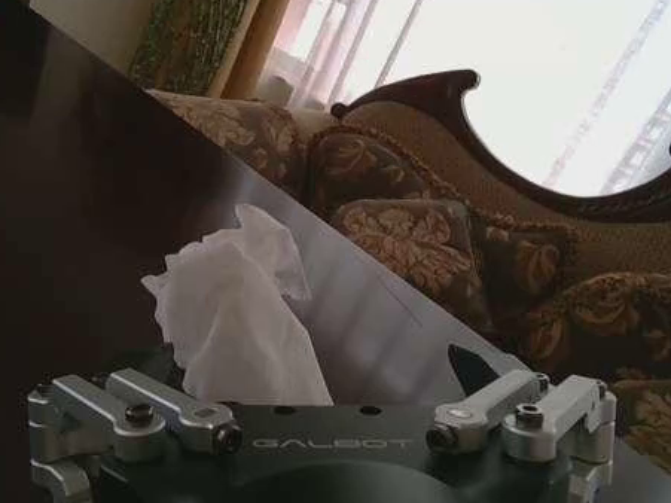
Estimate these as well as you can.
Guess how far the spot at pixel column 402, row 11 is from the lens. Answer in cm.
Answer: 226.0 cm
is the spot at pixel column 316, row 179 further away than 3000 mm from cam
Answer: no
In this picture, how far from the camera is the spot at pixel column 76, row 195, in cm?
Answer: 31.9 cm
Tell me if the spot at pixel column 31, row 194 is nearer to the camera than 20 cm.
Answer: no
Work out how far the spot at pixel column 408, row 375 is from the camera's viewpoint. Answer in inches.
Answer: 12.1 in
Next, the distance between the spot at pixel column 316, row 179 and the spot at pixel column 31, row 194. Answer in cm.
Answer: 121.6 cm
